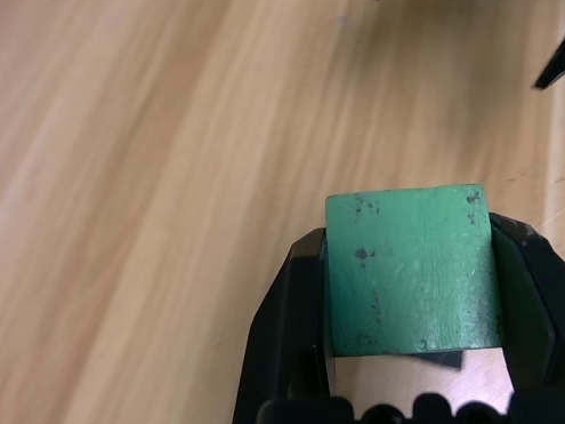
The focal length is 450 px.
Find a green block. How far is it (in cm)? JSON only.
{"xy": [411, 273], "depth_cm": 11.4}
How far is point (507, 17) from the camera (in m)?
0.28
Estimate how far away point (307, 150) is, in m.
0.26
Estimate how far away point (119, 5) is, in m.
0.30
